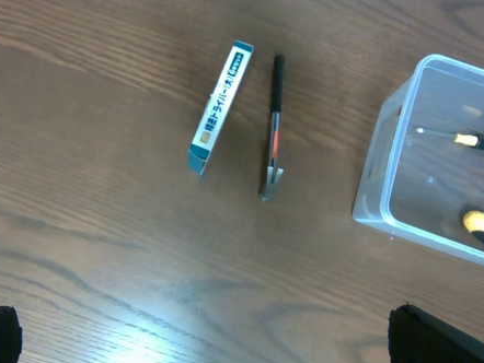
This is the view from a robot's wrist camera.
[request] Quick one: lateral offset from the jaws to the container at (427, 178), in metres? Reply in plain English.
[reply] 0.267m right or so.
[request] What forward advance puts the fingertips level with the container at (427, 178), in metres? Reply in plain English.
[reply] Something like 0.338m.
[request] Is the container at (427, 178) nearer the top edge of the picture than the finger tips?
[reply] Yes.
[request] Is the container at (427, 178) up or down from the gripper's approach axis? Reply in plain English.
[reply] Shift down.
